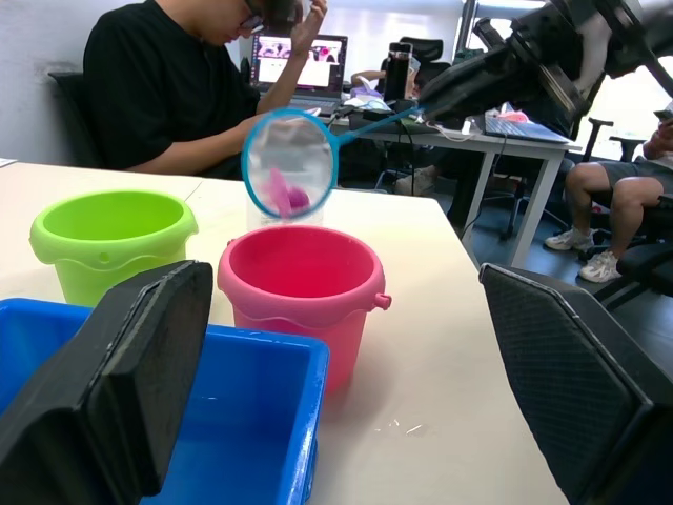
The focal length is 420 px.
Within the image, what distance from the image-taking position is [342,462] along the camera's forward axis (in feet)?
0.85

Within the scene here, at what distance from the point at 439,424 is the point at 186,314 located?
0.862ft

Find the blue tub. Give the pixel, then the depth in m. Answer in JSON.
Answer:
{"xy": [264, 410], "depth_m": 0.250}

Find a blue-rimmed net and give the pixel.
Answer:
[289, 162]

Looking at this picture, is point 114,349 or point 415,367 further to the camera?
point 415,367

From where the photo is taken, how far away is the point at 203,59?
94.0 cm

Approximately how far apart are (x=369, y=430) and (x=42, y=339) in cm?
21.7

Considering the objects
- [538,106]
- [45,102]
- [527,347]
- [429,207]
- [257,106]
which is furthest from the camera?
[257,106]

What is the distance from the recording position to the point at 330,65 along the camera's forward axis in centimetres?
144.4

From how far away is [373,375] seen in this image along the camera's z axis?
33.1cm

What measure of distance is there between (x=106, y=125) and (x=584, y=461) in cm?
100.7

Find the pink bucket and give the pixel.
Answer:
[303, 289]

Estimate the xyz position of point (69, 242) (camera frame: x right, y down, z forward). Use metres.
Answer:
(-0.190, -0.005, 0.299)

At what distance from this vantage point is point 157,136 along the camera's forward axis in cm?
89.4

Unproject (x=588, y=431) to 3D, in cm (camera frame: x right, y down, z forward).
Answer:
(4.1, 2.9, 6.4)

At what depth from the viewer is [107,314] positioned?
66mm

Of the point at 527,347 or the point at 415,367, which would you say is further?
the point at 415,367

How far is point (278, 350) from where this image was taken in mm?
236

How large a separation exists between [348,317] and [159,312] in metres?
0.21

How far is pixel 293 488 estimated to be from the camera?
16.2 cm

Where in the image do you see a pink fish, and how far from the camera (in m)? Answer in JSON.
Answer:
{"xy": [283, 195], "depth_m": 0.327}

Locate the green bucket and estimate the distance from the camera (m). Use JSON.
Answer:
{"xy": [110, 242], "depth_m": 0.304}

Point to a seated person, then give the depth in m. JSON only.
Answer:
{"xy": [174, 85], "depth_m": 0.893}
